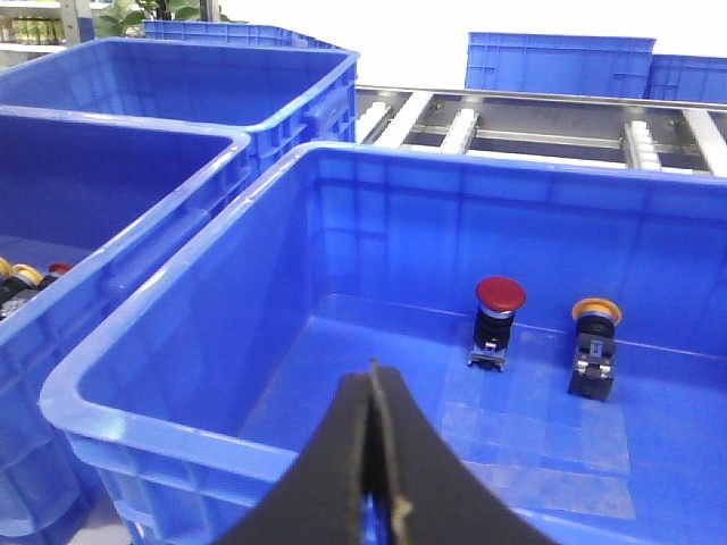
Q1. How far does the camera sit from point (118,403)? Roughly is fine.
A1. 28cm

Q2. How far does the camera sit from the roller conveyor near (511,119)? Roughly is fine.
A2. 103cm

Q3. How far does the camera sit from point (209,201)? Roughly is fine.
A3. 43cm

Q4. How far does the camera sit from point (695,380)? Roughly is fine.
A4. 44cm

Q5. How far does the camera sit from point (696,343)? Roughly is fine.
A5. 46cm

